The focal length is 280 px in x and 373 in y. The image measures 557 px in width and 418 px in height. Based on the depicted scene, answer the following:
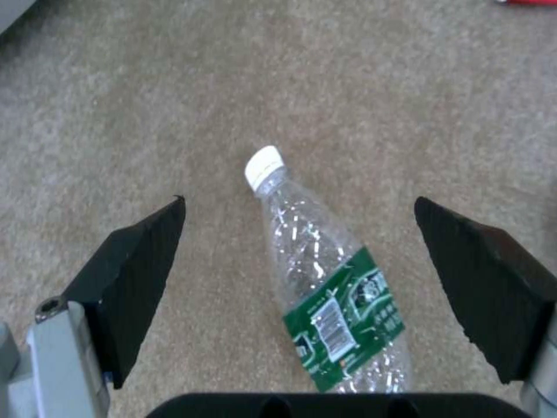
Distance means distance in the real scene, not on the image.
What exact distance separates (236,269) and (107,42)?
8.84 inches

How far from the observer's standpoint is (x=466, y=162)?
26.9 centimetres

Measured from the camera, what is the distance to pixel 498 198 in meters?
0.265

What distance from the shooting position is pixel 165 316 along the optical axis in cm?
25.1

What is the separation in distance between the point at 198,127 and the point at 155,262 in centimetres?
19.5

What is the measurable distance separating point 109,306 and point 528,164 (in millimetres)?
352

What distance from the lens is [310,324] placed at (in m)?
0.215

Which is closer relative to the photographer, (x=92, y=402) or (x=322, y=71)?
(x=92, y=402)

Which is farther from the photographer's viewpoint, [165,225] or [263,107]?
[263,107]

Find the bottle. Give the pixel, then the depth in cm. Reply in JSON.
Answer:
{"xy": [331, 290], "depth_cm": 21.5}

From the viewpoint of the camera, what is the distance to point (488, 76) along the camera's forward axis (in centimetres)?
28.7

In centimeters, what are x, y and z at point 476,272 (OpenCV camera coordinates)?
(6.2, 1.5, 8.8)

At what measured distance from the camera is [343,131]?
27.4 centimetres

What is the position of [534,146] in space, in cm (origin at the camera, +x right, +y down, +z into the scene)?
(25.0, -4.5, 27.4)

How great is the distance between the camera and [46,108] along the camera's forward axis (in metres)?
0.282

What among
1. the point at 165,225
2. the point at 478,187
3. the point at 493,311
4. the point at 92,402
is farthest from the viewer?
the point at 478,187

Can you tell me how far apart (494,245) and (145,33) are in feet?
1.072

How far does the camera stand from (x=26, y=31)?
29.5 cm
